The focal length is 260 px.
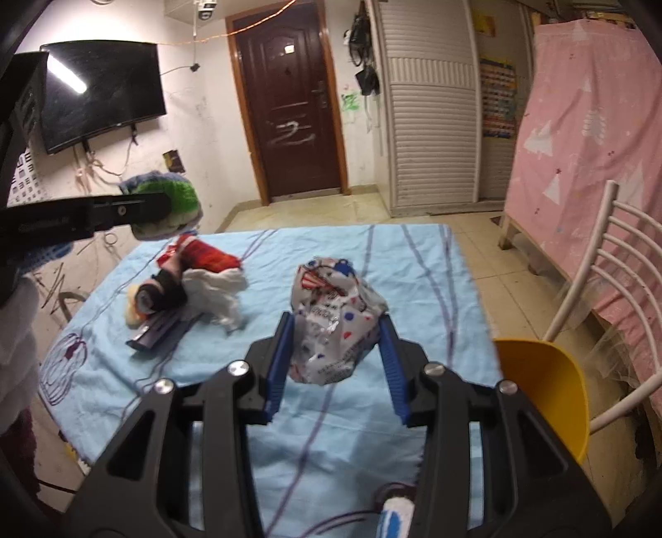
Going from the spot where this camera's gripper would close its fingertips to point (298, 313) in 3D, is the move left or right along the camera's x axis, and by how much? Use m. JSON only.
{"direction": "left", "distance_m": 0.019}

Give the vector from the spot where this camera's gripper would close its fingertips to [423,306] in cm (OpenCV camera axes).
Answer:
(8.1, 0.5, 9.4)

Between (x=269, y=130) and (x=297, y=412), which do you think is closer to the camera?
(x=297, y=412)

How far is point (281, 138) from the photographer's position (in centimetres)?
220.8

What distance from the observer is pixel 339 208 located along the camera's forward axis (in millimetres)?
2263

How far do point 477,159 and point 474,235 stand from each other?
2.055 ft

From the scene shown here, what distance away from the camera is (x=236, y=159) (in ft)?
7.38

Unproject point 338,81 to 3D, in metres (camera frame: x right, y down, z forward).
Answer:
(0.029, -1.590, 1.858)

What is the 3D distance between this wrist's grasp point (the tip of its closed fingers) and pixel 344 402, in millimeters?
68

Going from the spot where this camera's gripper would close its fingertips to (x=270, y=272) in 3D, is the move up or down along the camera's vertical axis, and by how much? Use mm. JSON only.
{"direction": "up", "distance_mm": 23}

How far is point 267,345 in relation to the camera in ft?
0.30

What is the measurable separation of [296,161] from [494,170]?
184.0cm

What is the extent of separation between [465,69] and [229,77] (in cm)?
200.3

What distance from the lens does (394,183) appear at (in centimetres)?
182.5

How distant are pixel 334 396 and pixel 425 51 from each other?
6.451ft

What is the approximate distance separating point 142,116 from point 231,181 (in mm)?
1408

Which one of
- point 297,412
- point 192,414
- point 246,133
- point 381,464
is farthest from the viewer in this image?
point 246,133

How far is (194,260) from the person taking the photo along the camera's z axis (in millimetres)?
241

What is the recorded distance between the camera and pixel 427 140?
1618 millimetres

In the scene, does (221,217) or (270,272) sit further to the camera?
(221,217)

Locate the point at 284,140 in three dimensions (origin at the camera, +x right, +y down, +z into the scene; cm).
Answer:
(-49.2, -115.8, 221.8)

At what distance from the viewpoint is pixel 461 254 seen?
27.9cm

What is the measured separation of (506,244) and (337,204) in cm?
149.5

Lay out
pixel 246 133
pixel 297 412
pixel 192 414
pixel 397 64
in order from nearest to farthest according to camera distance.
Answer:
1. pixel 192 414
2. pixel 297 412
3. pixel 397 64
4. pixel 246 133

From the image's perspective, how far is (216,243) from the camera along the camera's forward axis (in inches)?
14.82

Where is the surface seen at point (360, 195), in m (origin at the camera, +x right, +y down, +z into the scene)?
(0.250, -0.639, 2.429)

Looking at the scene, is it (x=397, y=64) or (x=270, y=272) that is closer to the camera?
(x=270, y=272)
